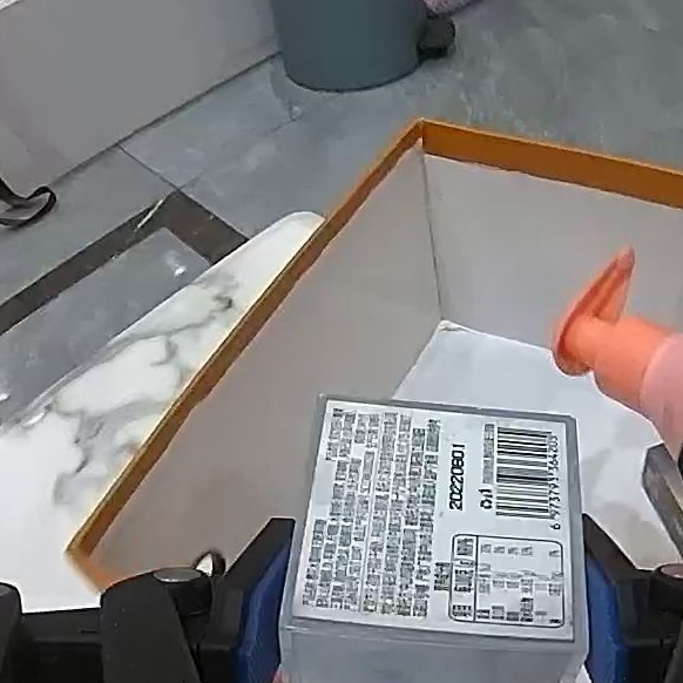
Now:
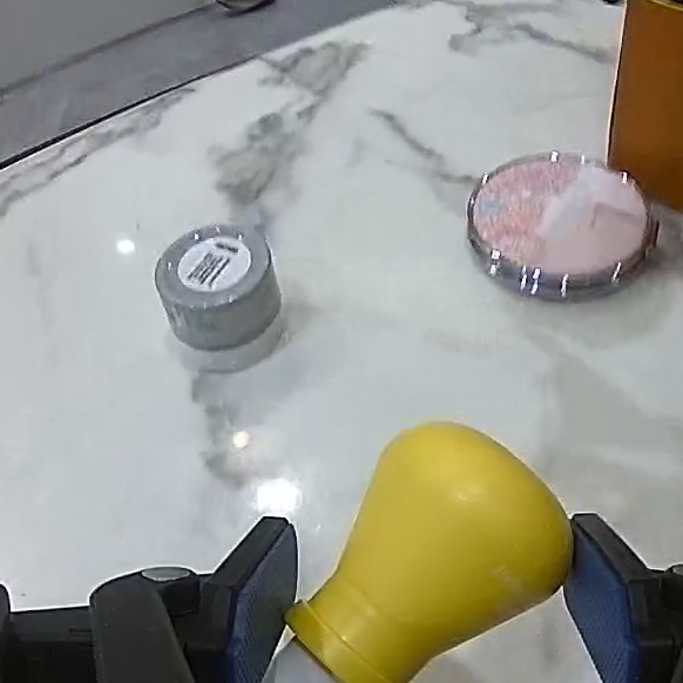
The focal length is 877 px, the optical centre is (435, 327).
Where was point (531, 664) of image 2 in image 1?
out of view
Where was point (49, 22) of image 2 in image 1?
out of view
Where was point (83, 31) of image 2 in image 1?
out of view
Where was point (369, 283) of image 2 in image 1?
out of view
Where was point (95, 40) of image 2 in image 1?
out of view
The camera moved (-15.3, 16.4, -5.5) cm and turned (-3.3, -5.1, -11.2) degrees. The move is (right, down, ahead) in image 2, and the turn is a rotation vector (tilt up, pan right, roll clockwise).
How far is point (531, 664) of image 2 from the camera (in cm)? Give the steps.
Match in image 1: out of view, so can't triangulate
Depth by eye ≈ 22.7 cm
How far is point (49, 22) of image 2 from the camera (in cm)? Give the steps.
Match in image 1: out of view, so can't triangulate
Depth by eye ≈ 114.6 cm
